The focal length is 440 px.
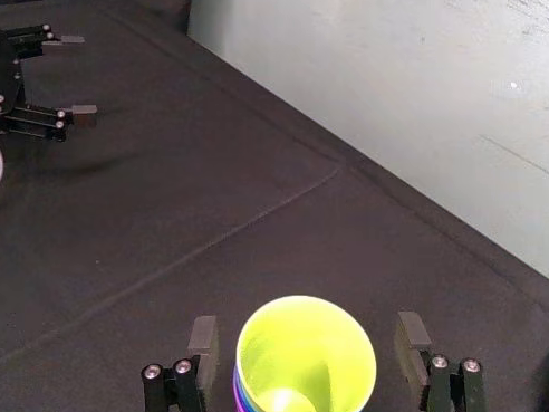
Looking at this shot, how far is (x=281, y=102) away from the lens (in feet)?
1.874

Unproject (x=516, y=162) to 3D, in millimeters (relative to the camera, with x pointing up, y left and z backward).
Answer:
(64, -352, -632)

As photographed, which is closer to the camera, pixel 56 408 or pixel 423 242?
pixel 56 408

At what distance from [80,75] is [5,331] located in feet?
1.201

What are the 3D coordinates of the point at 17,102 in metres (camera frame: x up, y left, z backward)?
(0.079, 0.195, -0.330)

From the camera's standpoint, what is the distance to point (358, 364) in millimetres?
220

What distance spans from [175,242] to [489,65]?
0.508m

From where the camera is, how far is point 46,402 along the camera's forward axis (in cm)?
27.1

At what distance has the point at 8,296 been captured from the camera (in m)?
0.320

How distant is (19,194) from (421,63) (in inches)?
23.27

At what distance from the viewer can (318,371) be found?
0.249 m

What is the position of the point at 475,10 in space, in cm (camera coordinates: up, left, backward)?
(27.2, -28.0, -59.7)

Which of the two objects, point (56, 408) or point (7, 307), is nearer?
point (56, 408)

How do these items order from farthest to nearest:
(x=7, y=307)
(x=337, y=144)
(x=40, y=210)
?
(x=337, y=144)
(x=40, y=210)
(x=7, y=307)

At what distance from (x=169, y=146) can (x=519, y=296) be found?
367 millimetres

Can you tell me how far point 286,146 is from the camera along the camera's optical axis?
498 millimetres

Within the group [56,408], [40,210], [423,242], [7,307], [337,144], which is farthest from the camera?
[337,144]

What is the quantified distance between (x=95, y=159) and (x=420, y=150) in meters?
0.534

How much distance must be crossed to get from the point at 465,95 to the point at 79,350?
60.9 centimetres

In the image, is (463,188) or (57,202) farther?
(463,188)

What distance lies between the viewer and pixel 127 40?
0.645 metres

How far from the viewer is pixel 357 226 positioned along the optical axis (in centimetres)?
41.8

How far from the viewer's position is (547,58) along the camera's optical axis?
551mm
